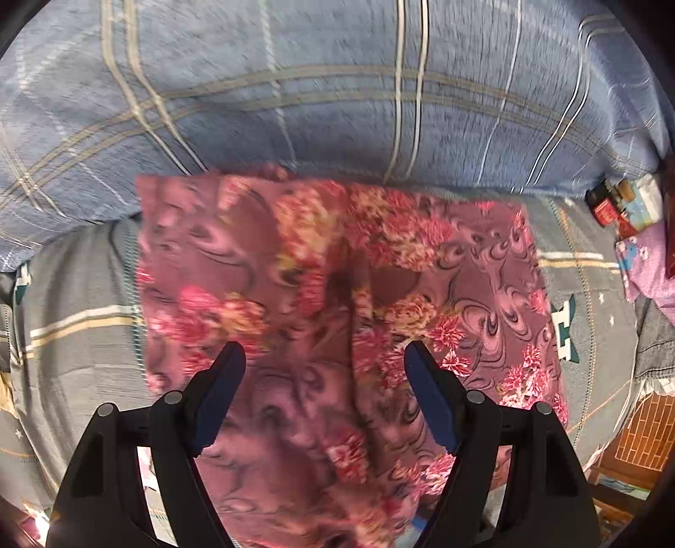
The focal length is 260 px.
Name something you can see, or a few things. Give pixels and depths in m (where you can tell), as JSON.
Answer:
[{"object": "blue plaid pillow", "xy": [338, 84], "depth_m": 0.105}, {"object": "purple cloth", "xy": [646, 261]}, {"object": "grey bed sheet", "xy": [80, 337]}]

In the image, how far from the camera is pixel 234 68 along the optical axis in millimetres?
86

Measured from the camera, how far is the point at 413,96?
11.2 cm

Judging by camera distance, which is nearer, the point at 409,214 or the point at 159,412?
the point at 159,412

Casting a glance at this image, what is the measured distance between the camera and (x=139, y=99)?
82mm

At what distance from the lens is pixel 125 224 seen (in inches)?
7.16

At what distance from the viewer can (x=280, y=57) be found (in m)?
0.085

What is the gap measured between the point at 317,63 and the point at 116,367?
0.255m

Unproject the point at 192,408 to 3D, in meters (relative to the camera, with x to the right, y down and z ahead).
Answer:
(-0.041, 0.040, 0.064)

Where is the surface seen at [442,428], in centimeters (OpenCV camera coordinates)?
(3.6, 4.8, 6.6)

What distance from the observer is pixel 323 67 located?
3.70 inches

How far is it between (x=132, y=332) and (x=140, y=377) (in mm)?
37

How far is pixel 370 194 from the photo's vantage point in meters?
0.177

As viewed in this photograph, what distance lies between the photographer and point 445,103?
115 mm

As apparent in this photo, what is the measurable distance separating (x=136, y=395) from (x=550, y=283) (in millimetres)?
411

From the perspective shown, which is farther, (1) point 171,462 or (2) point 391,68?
(2) point 391,68

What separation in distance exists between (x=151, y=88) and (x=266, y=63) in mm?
60
